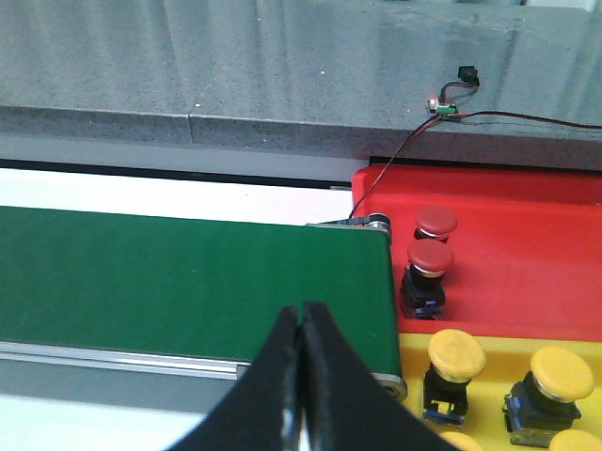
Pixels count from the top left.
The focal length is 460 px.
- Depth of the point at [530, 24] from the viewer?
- 34.4 in
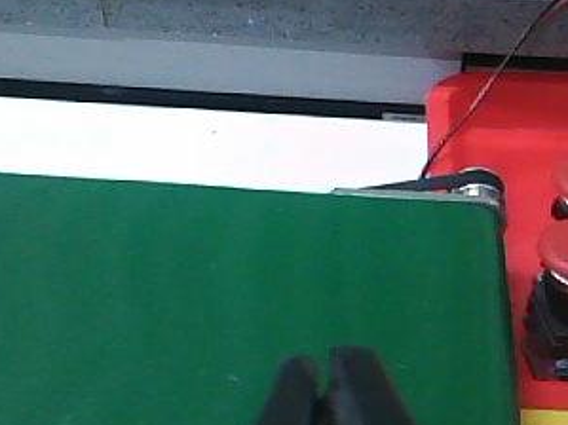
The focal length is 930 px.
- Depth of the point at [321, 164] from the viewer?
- 22.1 in
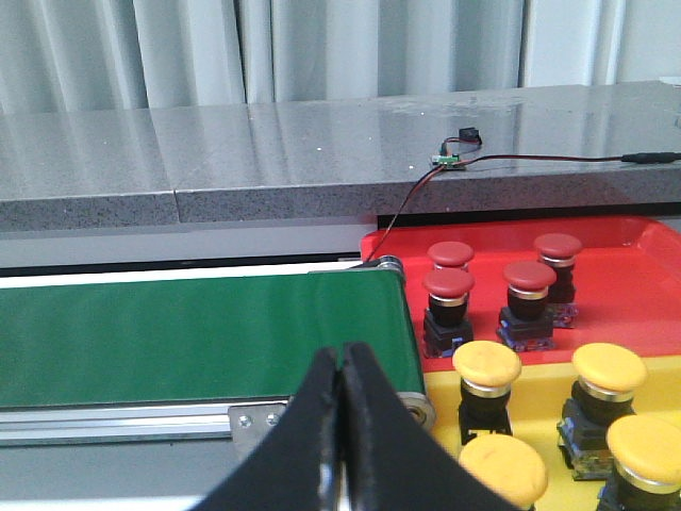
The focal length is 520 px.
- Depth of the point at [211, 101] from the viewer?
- 45.5 in
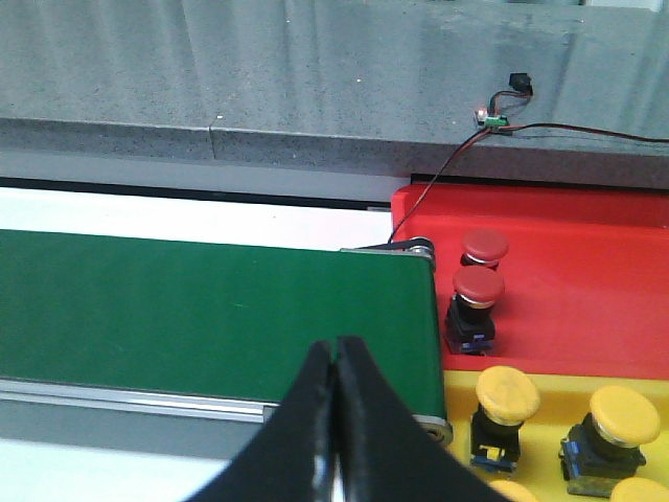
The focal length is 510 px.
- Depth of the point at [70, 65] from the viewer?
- 27.2 in
